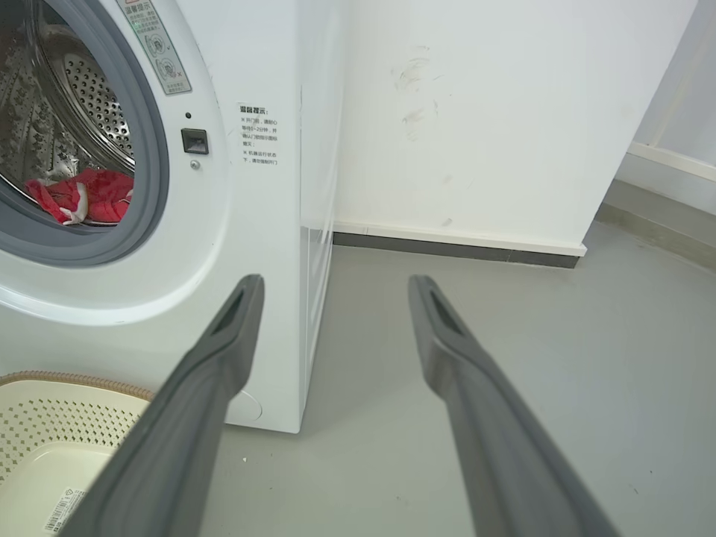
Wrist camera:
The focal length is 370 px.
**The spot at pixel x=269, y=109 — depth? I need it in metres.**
~0.280 metres.

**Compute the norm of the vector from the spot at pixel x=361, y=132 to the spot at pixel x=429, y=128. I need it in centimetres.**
~15.9 centimetres.

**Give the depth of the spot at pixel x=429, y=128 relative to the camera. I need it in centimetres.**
~86.7 centimetres.

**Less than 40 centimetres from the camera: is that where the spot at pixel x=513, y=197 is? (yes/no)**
No.

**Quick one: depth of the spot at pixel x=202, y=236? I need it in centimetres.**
~37.6 centimetres.

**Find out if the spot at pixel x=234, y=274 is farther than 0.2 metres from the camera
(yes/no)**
Yes.

